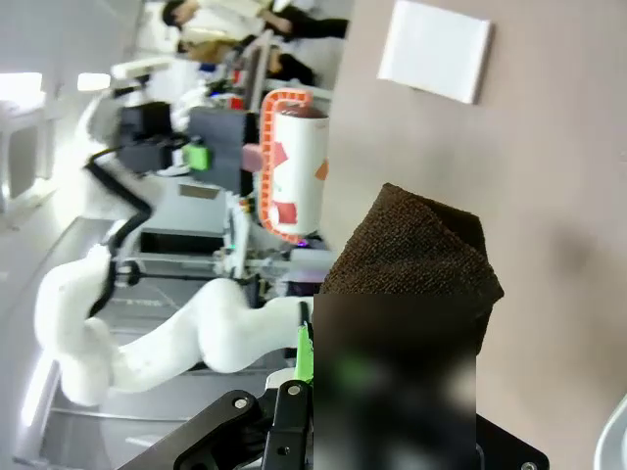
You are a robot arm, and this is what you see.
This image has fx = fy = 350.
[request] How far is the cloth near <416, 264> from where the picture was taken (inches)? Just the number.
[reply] 5.1
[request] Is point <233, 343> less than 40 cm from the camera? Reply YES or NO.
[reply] NO.
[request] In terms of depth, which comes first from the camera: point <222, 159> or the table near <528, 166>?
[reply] table near <528, 166>
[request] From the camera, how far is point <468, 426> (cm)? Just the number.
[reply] 7.8
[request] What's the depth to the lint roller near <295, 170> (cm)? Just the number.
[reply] 28.8
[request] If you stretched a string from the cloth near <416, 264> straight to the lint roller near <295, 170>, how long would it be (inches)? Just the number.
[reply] 7.1
